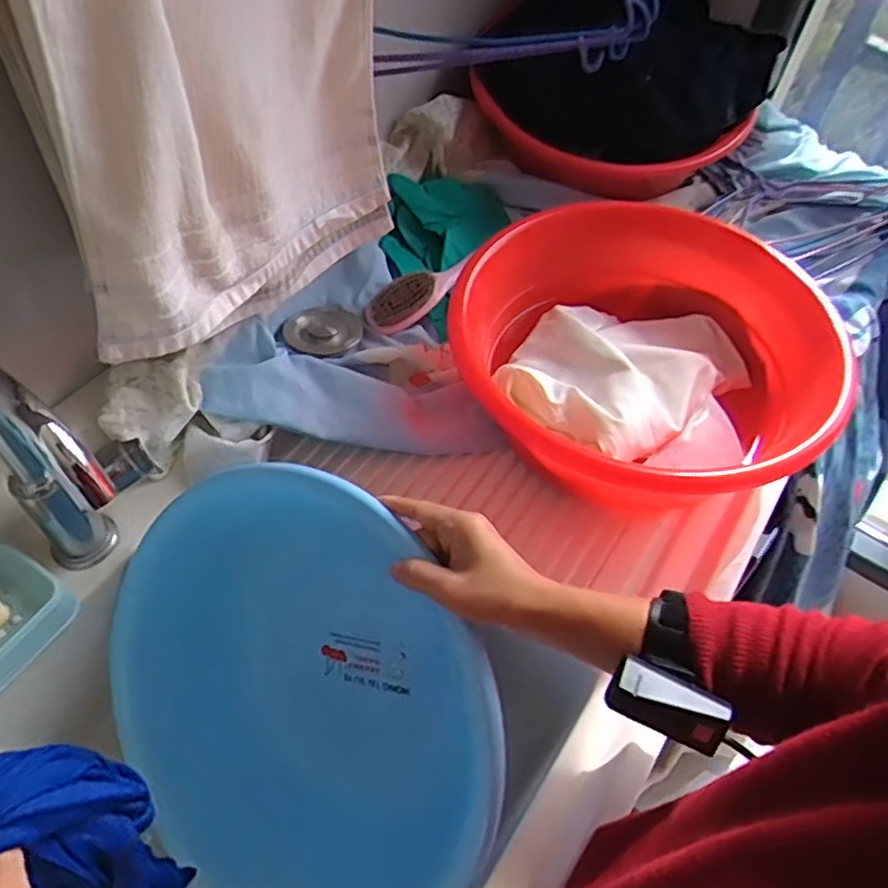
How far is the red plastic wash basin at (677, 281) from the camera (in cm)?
68.1
